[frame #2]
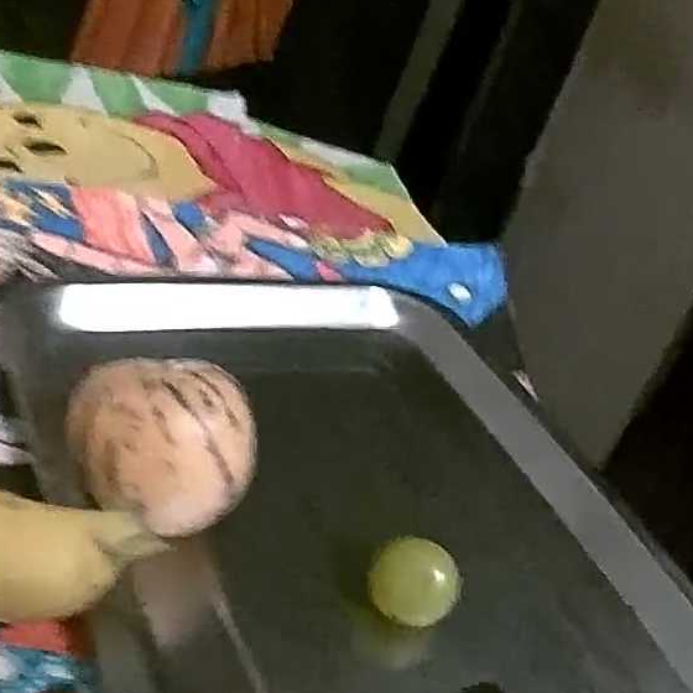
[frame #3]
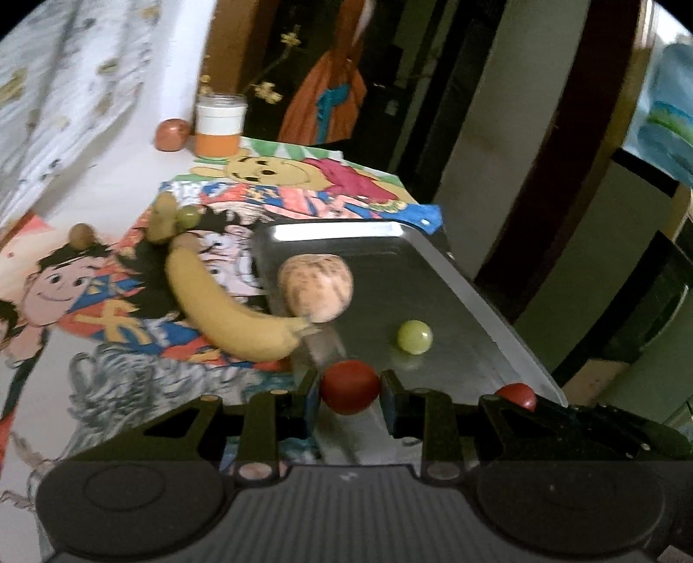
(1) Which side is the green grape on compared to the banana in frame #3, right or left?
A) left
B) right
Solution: B
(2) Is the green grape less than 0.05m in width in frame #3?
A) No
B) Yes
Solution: B
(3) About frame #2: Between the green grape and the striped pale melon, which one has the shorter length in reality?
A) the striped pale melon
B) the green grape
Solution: B
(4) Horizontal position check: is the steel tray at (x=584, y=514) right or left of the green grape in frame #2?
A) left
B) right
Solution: B
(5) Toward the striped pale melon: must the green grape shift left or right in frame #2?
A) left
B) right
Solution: A
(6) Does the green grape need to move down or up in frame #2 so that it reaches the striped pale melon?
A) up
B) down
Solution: A
